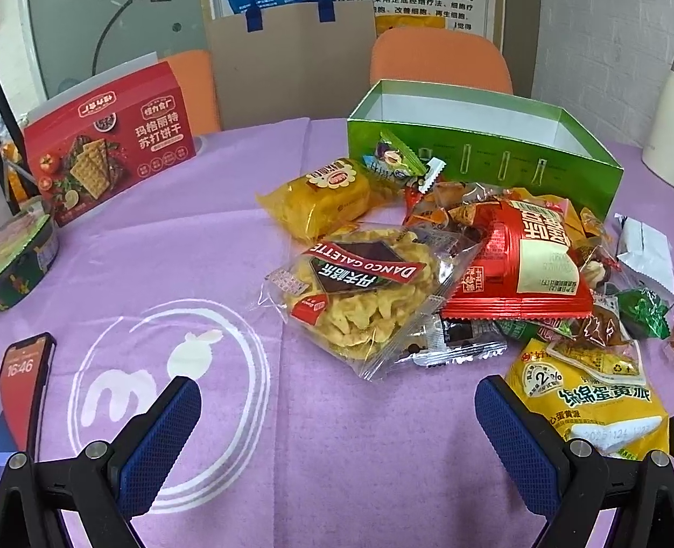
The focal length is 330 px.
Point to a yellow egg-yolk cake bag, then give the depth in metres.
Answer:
(599, 406), 0.108 metres

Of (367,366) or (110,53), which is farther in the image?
(110,53)

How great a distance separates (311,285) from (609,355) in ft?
0.56

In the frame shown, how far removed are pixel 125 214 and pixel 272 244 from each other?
0.20m

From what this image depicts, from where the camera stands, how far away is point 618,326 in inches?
5.52

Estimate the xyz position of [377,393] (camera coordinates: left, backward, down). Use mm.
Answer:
(-22, -169, 64)

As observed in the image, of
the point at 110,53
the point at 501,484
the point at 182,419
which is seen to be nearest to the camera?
the point at 182,419

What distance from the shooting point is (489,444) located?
0.14 meters

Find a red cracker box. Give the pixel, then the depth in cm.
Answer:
(109, 142), 31.3 cm

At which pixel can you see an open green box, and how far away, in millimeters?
(486, 142), 250 millimeters

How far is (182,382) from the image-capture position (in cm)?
9.4

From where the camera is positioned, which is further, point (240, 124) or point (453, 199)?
point (240, 124)

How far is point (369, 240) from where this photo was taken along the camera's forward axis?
0.655 ft

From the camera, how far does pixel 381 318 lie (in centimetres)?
16.4

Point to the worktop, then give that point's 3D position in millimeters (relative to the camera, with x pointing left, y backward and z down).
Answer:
(240, 206), at (92, -302, -65)

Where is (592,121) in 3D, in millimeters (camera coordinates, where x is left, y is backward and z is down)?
(-686, -621, -413)

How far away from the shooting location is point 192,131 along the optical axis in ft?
2.49

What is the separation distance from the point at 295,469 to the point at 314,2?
33.61 inches

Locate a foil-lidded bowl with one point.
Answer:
[12,255]

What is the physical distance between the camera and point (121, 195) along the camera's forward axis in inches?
13.56

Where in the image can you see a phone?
(16, 406)

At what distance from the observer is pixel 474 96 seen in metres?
0.36

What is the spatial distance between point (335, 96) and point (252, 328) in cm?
72.1
